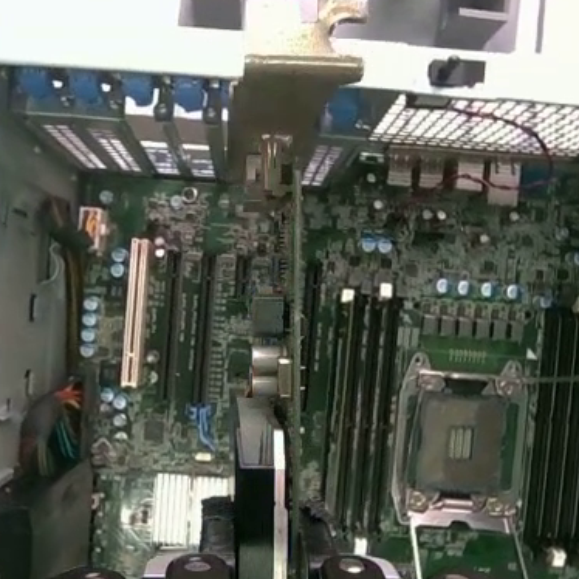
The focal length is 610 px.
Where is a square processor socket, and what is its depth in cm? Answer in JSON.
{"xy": [462, 428], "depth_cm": 36.2}
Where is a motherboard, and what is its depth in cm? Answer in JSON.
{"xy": [462, 311], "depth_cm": 36.1}
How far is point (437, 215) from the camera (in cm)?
35.8
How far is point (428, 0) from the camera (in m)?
0.374
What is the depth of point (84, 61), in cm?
21.2
